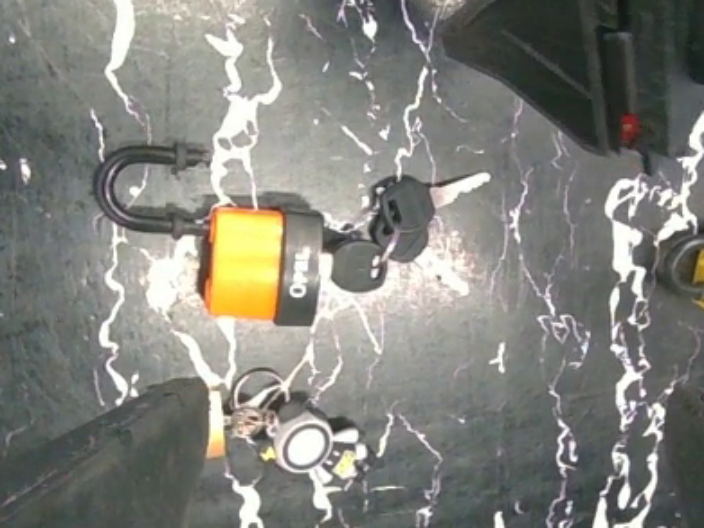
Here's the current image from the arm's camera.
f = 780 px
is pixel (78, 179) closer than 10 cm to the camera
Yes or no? No.
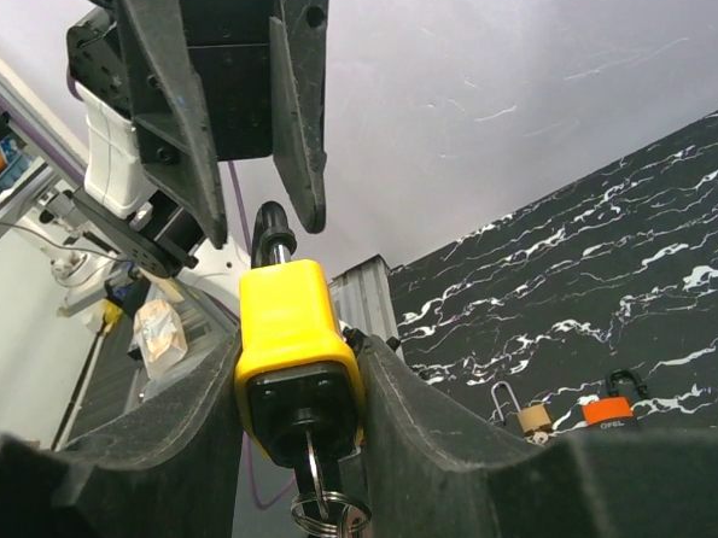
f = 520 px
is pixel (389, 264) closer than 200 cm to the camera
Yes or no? Yes.
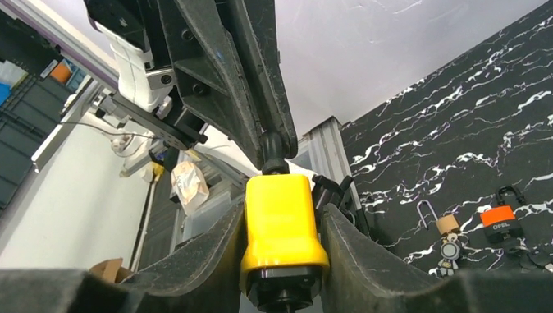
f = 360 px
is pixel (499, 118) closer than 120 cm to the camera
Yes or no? Yes.
